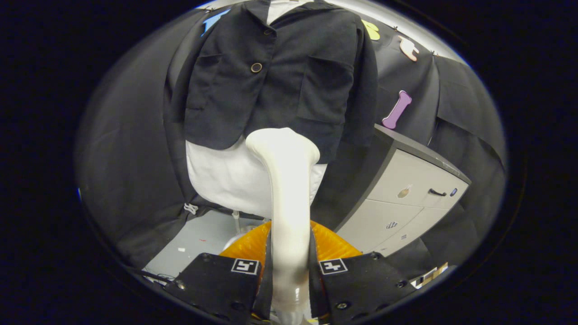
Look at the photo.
The real-world distance between the white shirt at (225, 180) and the brown button at (256, 68) is approximately twenty-eight centimetres.
The picture puts the white shirt at (225, 180) at a depth of thirty centimetres.
Of the white garment steamer at (289, 198) and the brown button at (256, 68), the one with the larger depth is the brown button.
Seen from the camera, the point at (250, 199) lies further off than the dark jacket at (279, 81) by about nine centimetres.
Subtracting the depth of the point at (363, 156) from that of the point at (388, 102) gives thirty-one centimetres.
Comparing how far the point at (230, 175) and the point at (287, 160) are from the camera, the farther is the point at (230, 175).
Of the point at (328, 99) and the point at (196, 196), the shallower in depth is the point at (328, 99).
